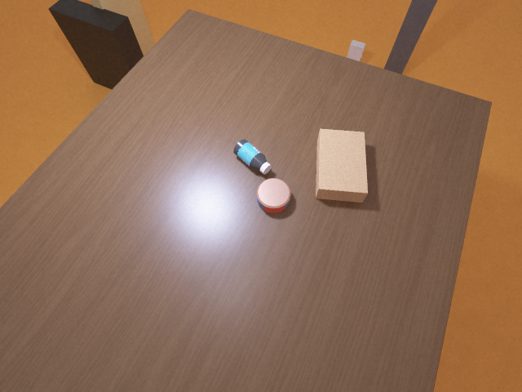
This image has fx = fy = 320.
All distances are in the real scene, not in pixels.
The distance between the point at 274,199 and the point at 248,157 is 14 cm.
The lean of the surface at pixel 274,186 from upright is 90°.
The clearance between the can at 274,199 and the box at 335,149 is 7 cm.
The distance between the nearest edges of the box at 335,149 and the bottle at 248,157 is 12 cm.
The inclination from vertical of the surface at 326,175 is 90°.
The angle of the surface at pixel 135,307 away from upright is 90°.
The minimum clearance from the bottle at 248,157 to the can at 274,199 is 2 cm.
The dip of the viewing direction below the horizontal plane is 63°.
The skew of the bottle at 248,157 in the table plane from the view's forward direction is 44°.
